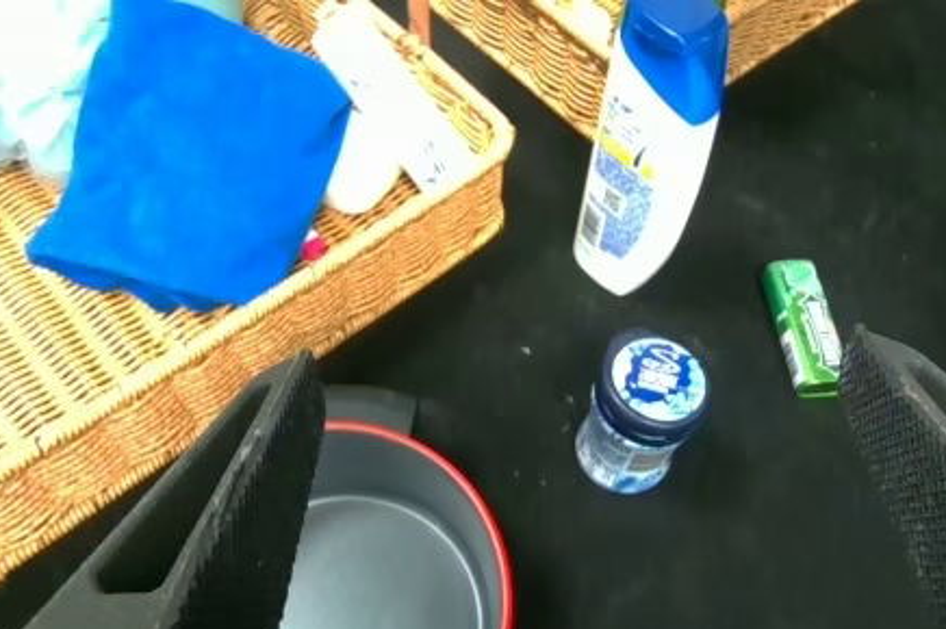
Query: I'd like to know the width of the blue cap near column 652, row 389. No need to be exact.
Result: around 4 centimetres
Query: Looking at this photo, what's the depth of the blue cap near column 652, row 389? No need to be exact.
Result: around 29 centimetres
